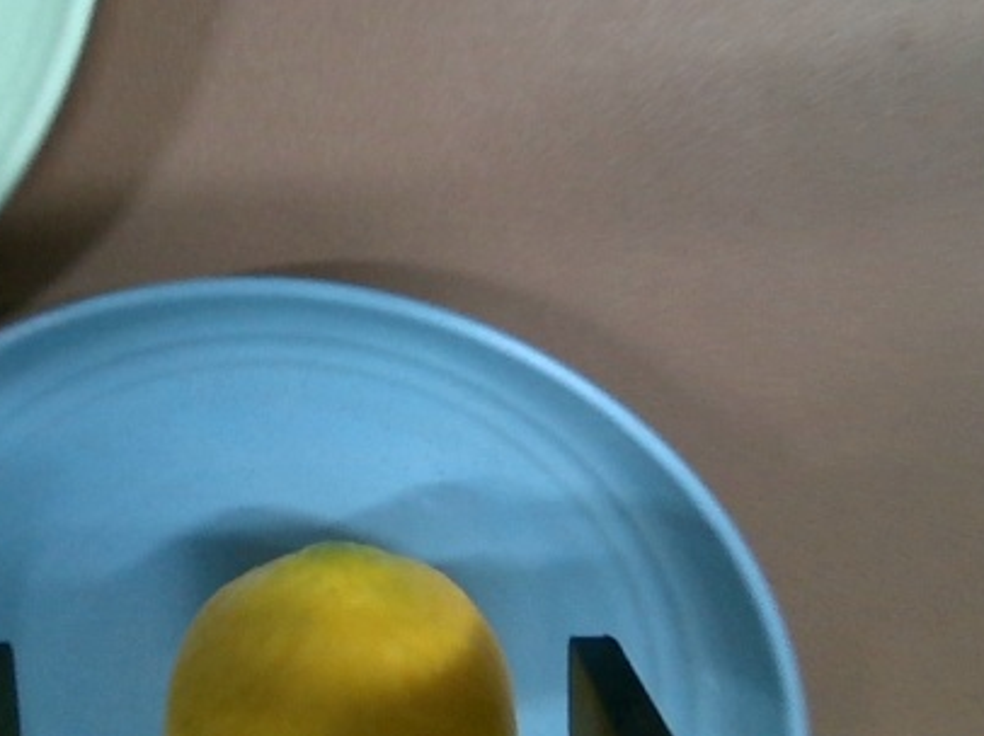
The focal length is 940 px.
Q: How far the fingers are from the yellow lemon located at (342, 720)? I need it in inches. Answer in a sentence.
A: From the fingertips, the distance to the yellow lemon located at (342, 720) comes to 1.1 inches.
